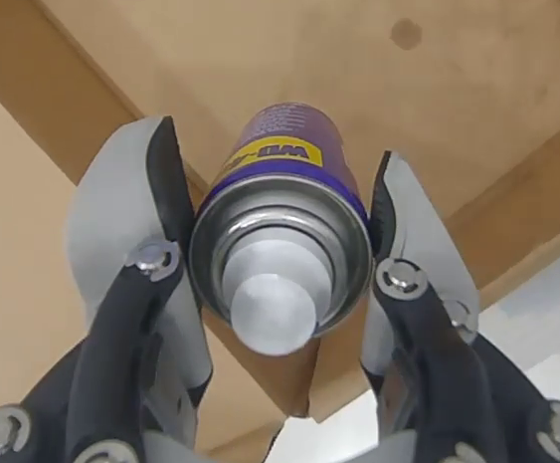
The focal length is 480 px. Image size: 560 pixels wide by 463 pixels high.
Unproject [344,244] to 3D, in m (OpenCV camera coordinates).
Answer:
(0.015, 0.003, 0.111)

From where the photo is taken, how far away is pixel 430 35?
21.2cm

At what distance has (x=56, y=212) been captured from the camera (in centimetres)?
20.9

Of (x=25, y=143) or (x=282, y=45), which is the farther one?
(x=282, y=45)

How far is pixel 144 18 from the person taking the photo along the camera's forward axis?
232 millimetres

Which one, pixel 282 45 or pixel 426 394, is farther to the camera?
pixel 282 45

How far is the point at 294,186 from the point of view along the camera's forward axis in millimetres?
109

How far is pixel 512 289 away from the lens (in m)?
0.177

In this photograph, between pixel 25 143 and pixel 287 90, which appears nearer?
pixel 25 143

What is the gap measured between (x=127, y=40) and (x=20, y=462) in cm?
21.6

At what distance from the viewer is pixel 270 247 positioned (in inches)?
4.15

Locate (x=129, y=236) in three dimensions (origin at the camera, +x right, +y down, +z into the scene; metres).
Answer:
(-0.034, 0.001, 0.108)

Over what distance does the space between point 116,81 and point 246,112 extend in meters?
0.073

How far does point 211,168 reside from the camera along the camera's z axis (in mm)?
252

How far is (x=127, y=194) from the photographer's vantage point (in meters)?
0.110

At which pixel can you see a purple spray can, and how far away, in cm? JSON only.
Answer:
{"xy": [280, 211], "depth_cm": 10.8}

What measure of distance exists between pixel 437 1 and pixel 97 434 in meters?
0.214

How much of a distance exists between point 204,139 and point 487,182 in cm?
14.4
